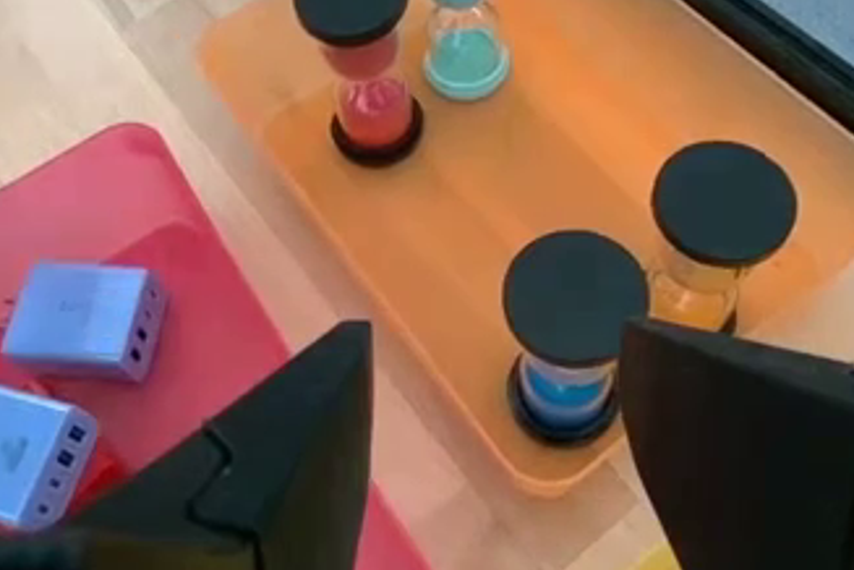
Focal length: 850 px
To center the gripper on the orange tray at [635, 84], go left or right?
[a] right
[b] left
[a] right
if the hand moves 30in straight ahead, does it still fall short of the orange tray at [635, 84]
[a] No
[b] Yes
[a] No
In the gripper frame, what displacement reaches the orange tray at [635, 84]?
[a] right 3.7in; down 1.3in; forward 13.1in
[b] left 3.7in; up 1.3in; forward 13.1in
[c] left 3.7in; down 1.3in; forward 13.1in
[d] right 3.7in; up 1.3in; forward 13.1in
[a] right 3.7in; down 1.3in; forward 13.1in
